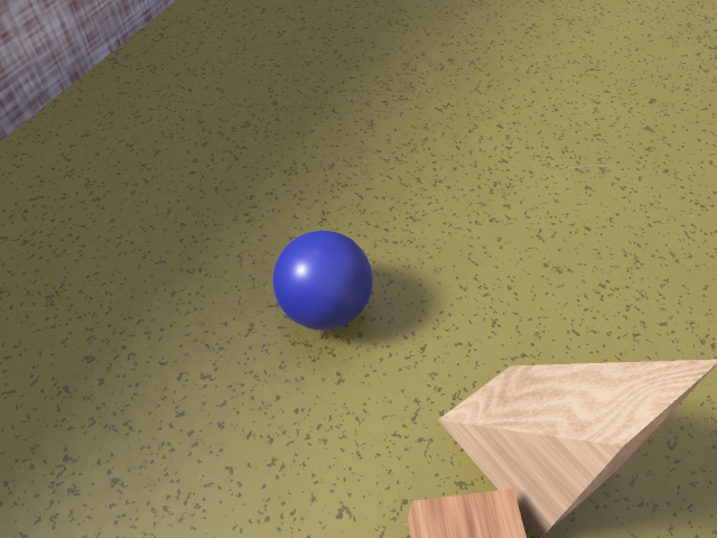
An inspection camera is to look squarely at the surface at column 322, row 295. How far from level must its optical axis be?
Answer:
38 degrees.
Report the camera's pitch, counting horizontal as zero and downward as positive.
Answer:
53 degrees.
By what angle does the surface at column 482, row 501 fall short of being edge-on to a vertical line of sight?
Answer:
90 degrees.
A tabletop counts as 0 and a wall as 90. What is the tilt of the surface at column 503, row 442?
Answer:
90 degrees.
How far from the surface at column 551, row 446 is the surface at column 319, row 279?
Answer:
14 cm.
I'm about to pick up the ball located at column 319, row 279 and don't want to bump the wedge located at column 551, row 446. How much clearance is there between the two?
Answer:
7 cm.
